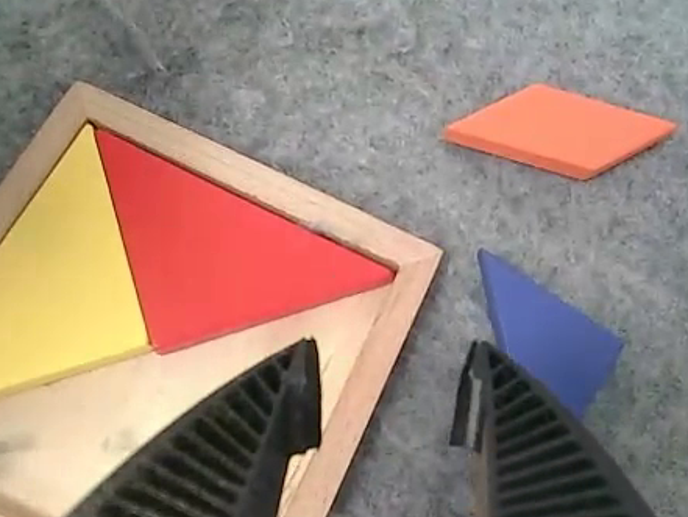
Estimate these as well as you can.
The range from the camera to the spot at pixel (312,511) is 18.8 cm.
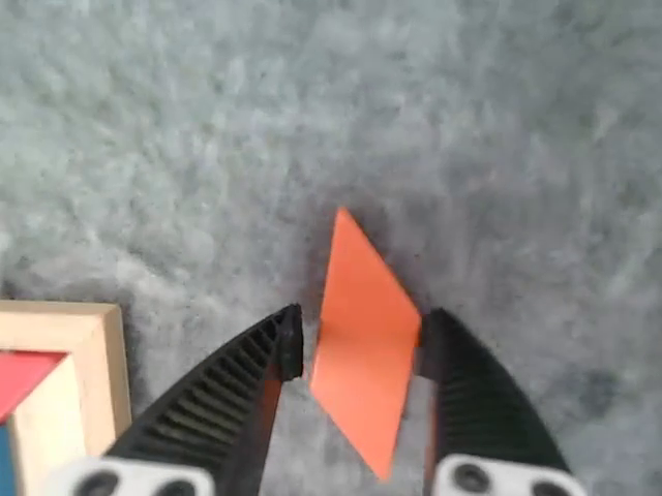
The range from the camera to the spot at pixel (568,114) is 11.4 cm.
